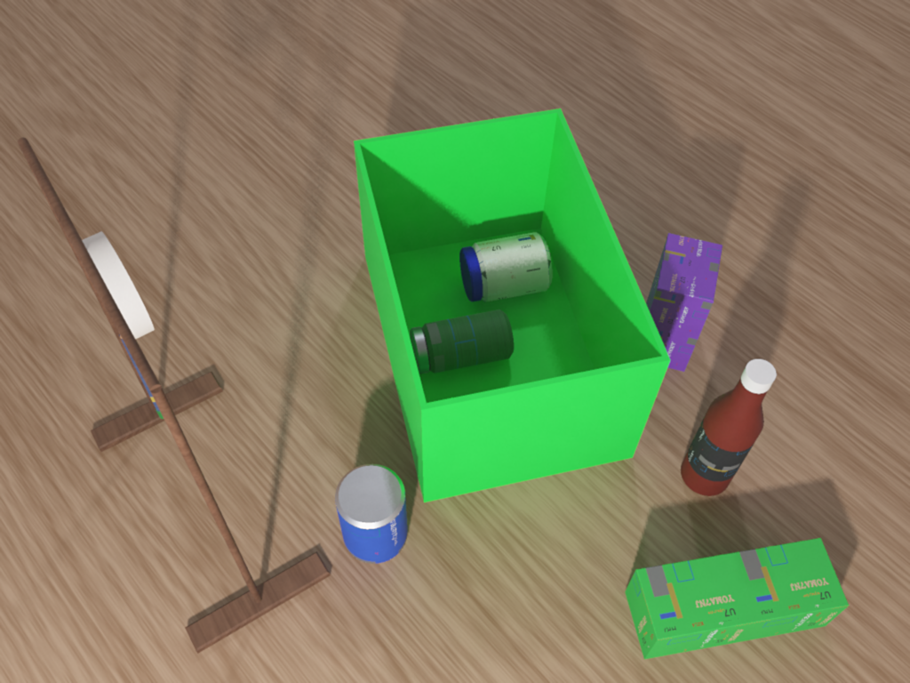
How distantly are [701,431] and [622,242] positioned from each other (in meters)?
0.38

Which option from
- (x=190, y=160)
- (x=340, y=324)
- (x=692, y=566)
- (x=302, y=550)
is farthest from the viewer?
(x=190, y=160)

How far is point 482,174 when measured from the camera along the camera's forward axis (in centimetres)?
120.9

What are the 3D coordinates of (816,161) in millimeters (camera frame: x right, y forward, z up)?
(550, 1417, 274)

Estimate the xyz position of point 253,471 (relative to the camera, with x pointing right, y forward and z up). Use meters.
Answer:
(-0.241, 1.113, -0.156)

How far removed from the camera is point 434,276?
50.33 inches

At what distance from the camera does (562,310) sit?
4.099 ft

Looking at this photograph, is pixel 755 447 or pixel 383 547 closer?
pixel 383 547

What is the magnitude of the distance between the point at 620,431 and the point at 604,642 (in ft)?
0.76

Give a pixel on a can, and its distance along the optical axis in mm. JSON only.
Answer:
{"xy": [372, 513], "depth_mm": 968}

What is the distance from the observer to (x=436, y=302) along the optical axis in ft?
4.11

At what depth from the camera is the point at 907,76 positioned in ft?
5.02

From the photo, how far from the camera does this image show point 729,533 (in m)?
1.08

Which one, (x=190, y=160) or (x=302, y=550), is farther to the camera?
(x=190, y=160)

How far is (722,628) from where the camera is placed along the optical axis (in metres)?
0.95

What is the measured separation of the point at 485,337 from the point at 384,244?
0.20 metres

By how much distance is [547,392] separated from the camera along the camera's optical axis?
94.4cm

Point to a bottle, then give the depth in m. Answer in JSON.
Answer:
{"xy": [728, 432], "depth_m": 0.988}

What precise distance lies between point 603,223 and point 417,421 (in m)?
0.31
